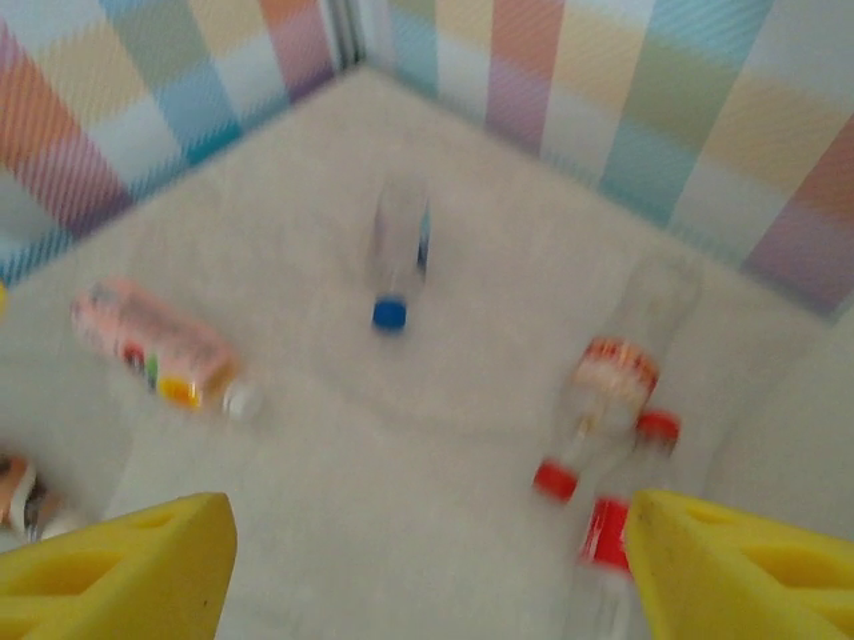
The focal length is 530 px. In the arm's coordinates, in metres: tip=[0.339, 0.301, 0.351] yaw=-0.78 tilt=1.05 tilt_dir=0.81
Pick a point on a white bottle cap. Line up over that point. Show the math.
White bottle cap: pixel (242, 400)
Where the gripper would land: (442, 632)
Offset right in the image: about -0.159 m
Offset up in the image: about 0.163 m
Image right, in the arm's axes = (cos(yaw), sin(yaw)) = (cos(-0.78), sin(-0.78)) = (0.711, -0.703)
Image up, in the arm's axes = (-sin(yaw), cos(yaw)) = (0.703, 0.711)
Move = offset right * image right + offset up * image up = -0.159 * (0.711, -0.703) + 0.163 * (0.703, 0.711) = (0.002, 0.228) m
New position = tip + move = (0.339, 0.301) + (0.002, 0.228) = (0.341, 0.529) m
Distance to move = sqrt(0.002^2 + 0.228^2) = 0.228 m
Lined up already (within 0.02 m)? 0.228 >= 0.02, so no
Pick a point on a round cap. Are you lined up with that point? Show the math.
Round cap: pixel (390, 310)
Where the gripper would land: (442, 632)
Offset right in the image: about -0.040 m
Offset up in the image: about 0.250 m
Image right, in the arm's axes = (cos(yaw), sin(yaw)) = (cos(-0.78), sin(-0.78)) = (0.711, -0.703)
Image up, in the arm's axes = (-sin(yaw), cos(yaw)) = (0.703, 0.711)
Move = offset right * image right + offset up * image up = -0.040 * (0.711, -0.703) + 0.250 * (0.703, 0.711) = (0.147, 0.206) m
New position = tip + move = (0.339, 0.301) + (0.147, 0.206) = (0.486, 0.507) m
Distance to move = sqrt(0.147^2 + 0.206^2) = 0.253 m
Lined up (within 0.02 m)? 0.253 >= 0.02, so no
